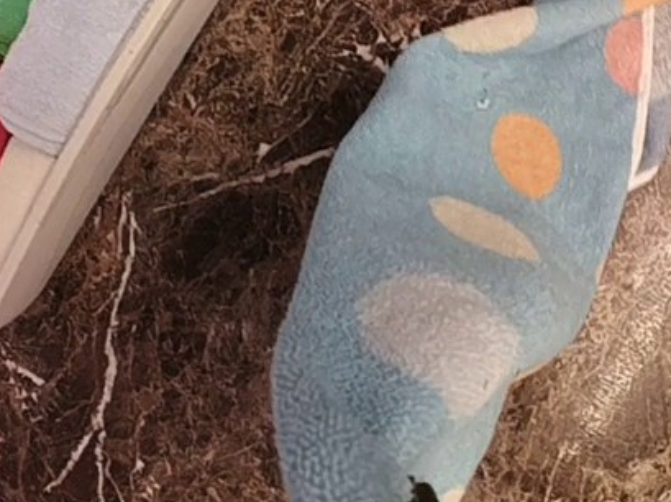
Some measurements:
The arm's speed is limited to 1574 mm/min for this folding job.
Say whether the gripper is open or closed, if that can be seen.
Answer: Can't tell from this view
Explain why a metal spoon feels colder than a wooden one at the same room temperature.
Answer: Metal conducts heat away from your hand faster than wood does.
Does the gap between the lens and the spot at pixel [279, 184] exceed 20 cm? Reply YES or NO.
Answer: YES
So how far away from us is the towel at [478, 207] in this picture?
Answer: 24.6 cm
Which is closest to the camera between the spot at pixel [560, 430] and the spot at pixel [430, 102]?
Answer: the spot at pixel [430, 102]
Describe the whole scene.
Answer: A blue towel with orange, cream, pink and pale spots lies on a brown, marble-patterned surface with white veins. At the upper left is part of a white container with a folded pale blue cloth and bits of something green and red. A small dark tip shows at the bottom edge.
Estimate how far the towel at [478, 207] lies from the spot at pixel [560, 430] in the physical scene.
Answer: 14.3 cm
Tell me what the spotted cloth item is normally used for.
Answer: It looks like a towel, which is normally used for drying or wiping things.
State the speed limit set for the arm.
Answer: The arm's speed is limited to 1574 mm/min.
